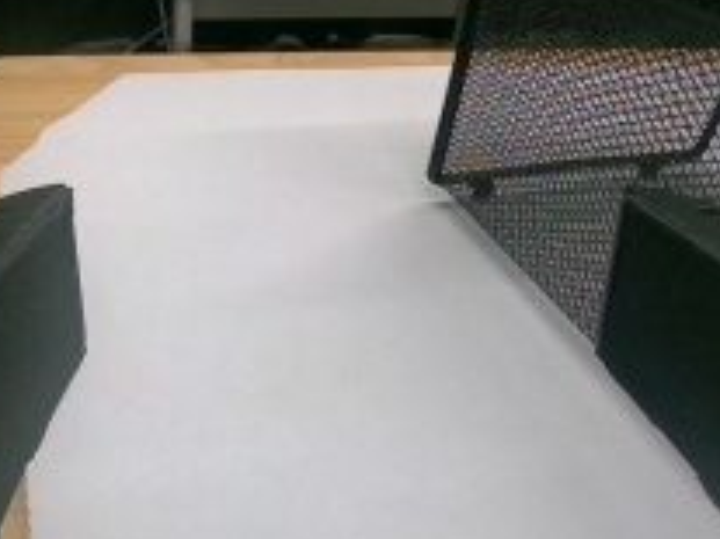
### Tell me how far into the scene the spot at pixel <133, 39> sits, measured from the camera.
Its depth is about 187.1cm.

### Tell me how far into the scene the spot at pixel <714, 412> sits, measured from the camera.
Its depth is about 9.2cm.

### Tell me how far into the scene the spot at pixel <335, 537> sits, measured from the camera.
Its depth is about 20.4cm.

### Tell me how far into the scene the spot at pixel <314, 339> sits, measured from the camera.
Its depth is about 26.9cm.

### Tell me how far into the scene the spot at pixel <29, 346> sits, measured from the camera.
Its depth is about 8.5cm.

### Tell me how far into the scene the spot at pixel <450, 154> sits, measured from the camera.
Its depth is about 34.1cm.

